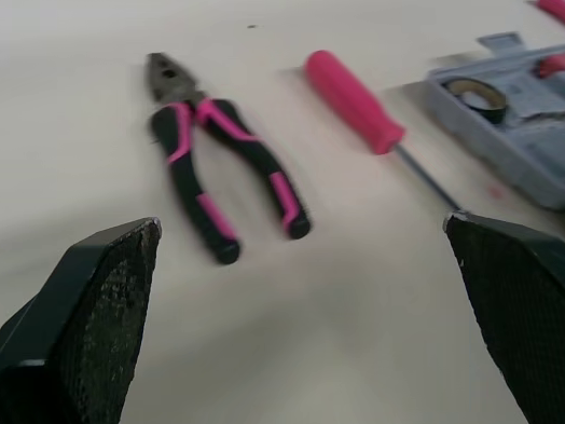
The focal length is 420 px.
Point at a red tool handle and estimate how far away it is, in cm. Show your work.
Pixel: (334, 82)
Edge pixels: (339, 113), (365, 87)
Span in the image = sqrt((365 - 339)^2 + (113 - 87)^2) = 37 px
Real span: about 2.2 cm
Distance from the camera = focal length * real span / span in the image = 420 * 2.2 / 37 = 25.0 cm
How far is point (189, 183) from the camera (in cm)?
18.2
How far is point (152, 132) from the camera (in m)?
0.209
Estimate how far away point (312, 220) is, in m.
0.193
